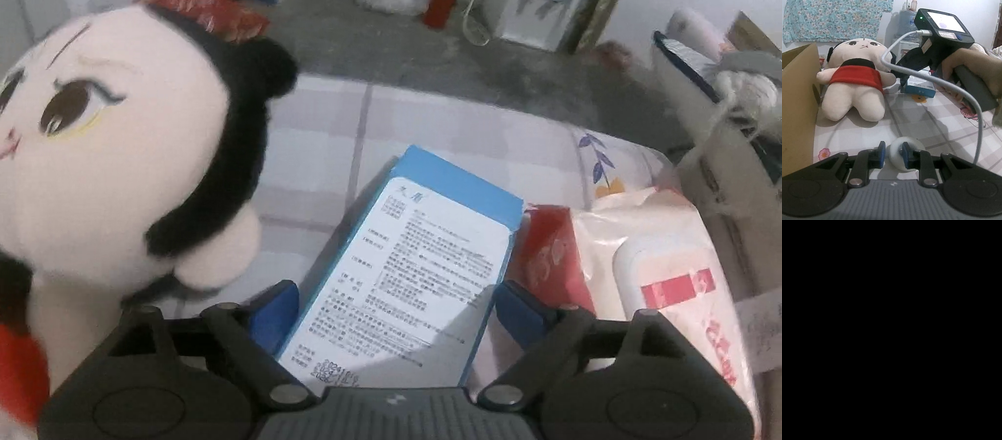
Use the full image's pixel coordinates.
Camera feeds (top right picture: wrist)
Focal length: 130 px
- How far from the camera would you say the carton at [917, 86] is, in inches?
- 10.0 in
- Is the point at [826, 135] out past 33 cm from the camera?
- nope
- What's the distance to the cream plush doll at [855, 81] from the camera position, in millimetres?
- 167 mm
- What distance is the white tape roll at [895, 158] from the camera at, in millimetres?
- 128 mm
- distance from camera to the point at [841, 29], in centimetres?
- 113.6 cm
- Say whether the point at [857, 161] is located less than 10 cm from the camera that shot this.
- yep
